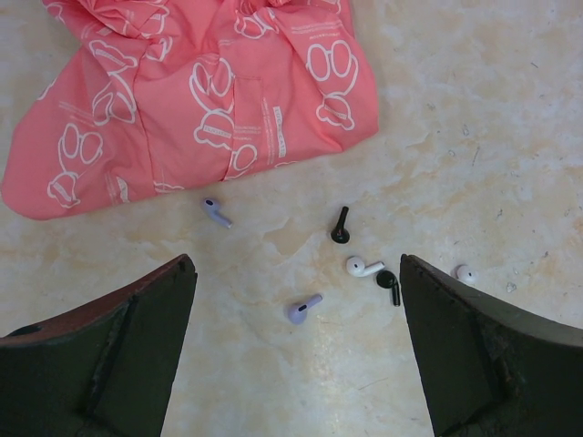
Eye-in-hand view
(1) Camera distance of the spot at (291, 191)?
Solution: ~0.317m
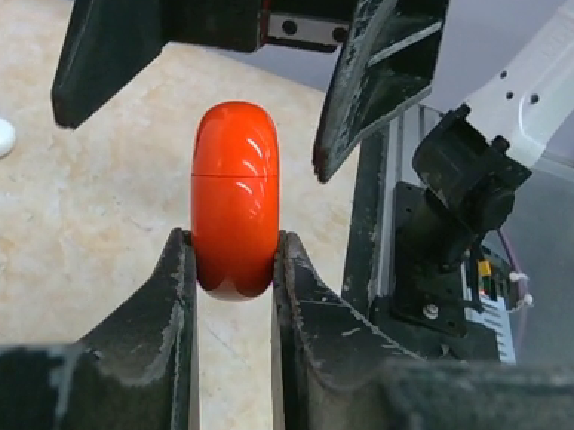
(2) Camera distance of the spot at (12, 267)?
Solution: ~0.430m
